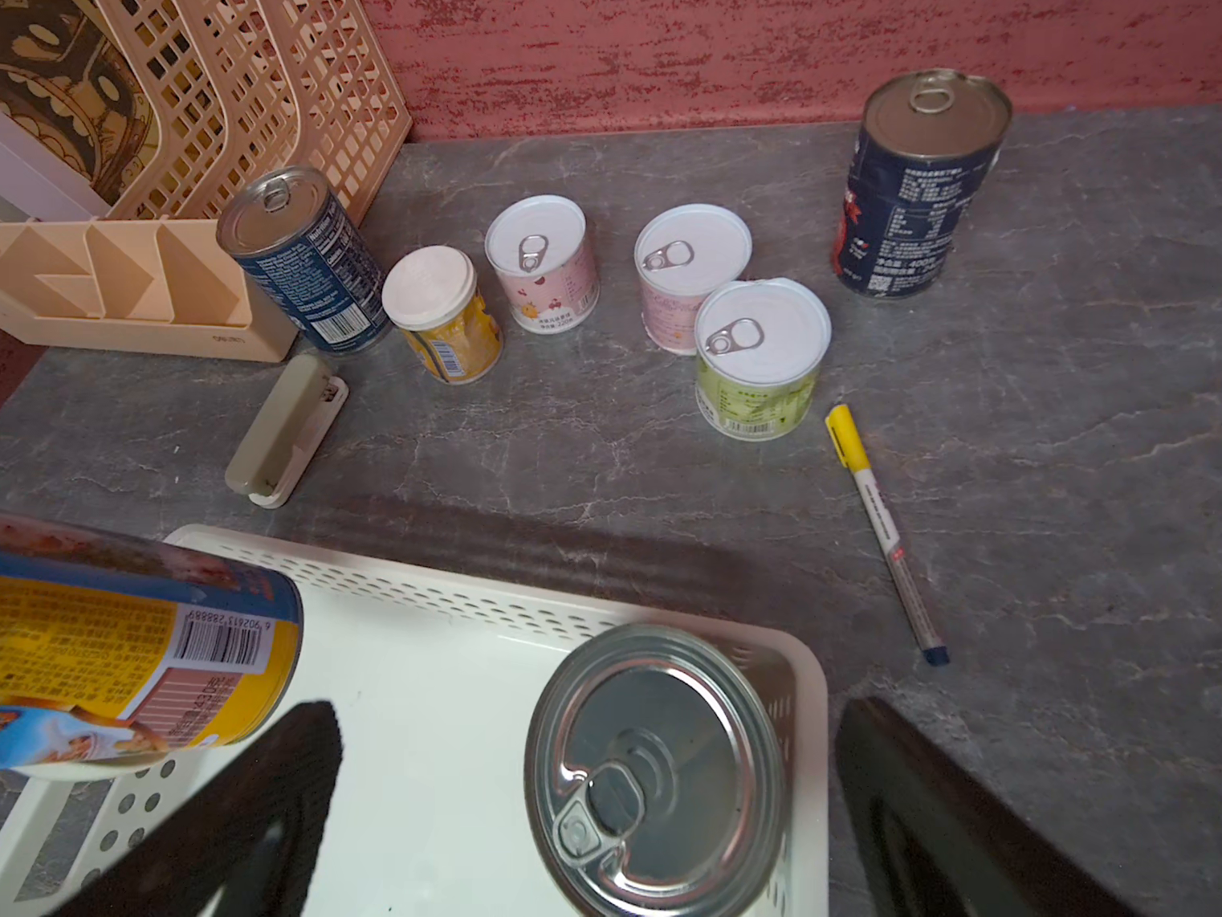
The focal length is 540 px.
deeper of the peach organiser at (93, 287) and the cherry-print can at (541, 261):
peach organiser
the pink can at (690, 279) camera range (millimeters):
346
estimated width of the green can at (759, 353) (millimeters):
68
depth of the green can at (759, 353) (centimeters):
30.9
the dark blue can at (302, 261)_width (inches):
3.1
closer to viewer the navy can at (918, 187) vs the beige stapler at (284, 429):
navy can
